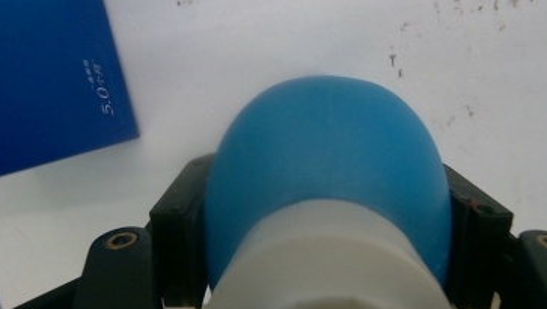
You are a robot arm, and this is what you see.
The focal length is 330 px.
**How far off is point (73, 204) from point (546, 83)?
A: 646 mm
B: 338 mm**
B

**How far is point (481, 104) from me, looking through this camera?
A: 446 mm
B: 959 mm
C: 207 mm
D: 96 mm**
C

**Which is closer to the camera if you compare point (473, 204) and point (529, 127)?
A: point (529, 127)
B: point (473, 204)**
B

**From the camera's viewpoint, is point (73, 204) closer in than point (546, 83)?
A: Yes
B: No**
B

